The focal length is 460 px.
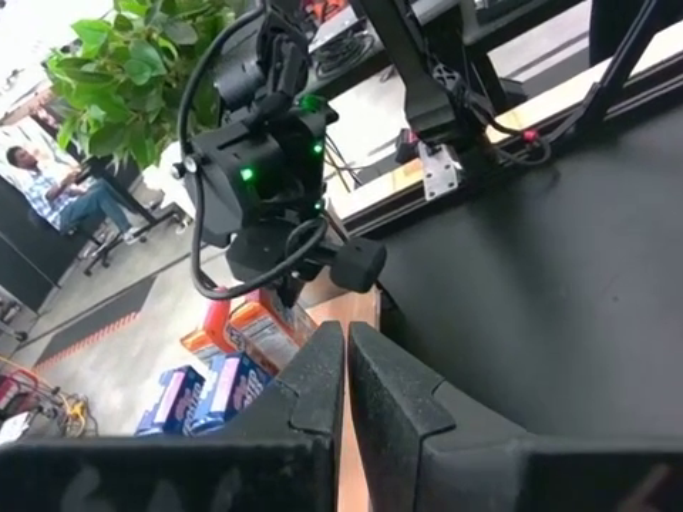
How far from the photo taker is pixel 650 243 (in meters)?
0.462

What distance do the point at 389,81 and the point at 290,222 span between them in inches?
135.39

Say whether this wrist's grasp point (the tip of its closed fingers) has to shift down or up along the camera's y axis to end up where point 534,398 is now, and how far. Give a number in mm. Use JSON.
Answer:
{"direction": "down", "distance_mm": 106}

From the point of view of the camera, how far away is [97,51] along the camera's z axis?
389 millimetres

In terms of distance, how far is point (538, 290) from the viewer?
494 mm

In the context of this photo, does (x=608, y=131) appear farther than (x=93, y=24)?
Yes

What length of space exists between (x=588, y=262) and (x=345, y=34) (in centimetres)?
80.1

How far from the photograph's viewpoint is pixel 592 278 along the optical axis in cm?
47.1

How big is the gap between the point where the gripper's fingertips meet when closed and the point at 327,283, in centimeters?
49.4

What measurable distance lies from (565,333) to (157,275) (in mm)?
3703

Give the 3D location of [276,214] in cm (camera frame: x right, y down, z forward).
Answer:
(-5.7, -3.6, 39.7)

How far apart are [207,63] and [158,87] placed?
7.1 cm

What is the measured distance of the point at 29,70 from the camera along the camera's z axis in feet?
13.832

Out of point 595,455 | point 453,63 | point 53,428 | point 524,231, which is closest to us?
point 595,455

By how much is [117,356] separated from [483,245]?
3100 millimetres

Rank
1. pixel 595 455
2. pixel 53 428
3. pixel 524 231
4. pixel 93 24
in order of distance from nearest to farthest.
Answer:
pixel 595 455
pixel 93 24
pixel 524 231
pixel 53 428

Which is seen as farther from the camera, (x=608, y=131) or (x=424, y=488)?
(x=608, y=131)

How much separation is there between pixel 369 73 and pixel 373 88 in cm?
276.9

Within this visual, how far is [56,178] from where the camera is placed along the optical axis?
465.3 centimetres

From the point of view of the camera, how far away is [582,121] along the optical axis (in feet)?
1.979

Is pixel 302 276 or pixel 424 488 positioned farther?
pixel 302 276

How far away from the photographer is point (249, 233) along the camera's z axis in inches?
15.47

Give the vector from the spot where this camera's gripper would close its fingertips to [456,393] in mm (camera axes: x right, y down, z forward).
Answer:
(16, 0, -40)

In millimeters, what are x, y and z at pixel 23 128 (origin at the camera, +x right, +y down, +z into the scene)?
(-3279, -1316, 4466)

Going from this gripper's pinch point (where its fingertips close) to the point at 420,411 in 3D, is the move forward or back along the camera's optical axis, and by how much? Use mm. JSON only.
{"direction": "back", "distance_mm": 45}

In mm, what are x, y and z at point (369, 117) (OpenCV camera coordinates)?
(188, -981, 3296)

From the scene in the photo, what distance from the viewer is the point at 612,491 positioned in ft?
0.124
